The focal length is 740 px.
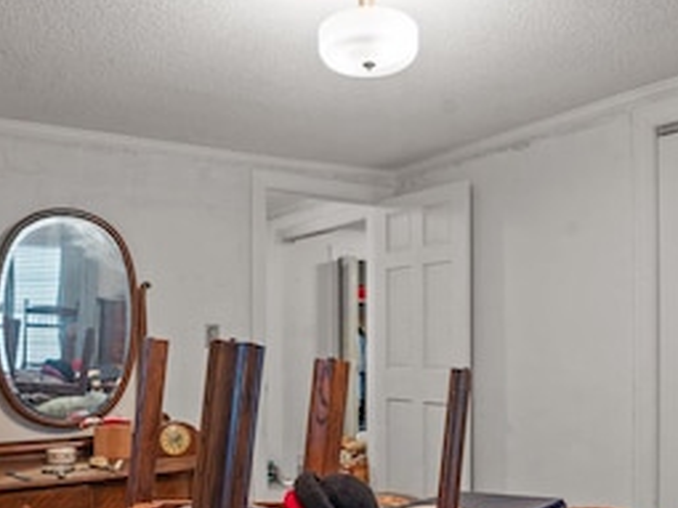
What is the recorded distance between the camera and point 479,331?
398 centimetres

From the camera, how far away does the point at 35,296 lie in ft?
11.9

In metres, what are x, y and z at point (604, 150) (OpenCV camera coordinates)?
(1.24, -0.46, 3.42)

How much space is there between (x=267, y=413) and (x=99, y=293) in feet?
4.96

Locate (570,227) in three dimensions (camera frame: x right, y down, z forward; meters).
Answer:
(1.13, -0.11, 3.55)

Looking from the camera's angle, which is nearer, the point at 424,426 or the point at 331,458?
the point at 331,458

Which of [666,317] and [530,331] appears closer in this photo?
[666,317]

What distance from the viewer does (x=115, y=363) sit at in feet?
12.3

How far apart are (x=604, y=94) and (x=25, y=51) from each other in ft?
7.73

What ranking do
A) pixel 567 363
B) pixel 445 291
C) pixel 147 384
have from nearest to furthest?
pixel 147 384
pixel 567 363
pixel 445 291

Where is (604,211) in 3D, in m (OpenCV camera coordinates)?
(1.25, -0.18, 3.40)

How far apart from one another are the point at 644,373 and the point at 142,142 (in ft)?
8.97

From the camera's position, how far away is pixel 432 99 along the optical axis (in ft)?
11.0

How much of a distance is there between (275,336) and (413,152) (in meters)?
1.61

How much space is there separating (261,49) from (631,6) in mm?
1282

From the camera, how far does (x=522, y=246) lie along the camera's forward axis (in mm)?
3799

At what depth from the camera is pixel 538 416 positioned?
3608 millimetres

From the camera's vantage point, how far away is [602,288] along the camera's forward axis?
3365 mm

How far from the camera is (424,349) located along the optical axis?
13.8 ft

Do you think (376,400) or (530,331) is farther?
(376,400)

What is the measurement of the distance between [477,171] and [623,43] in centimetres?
144

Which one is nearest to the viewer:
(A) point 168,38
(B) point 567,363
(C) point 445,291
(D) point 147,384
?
(D) point 147,384

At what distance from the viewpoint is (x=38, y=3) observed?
2.50m
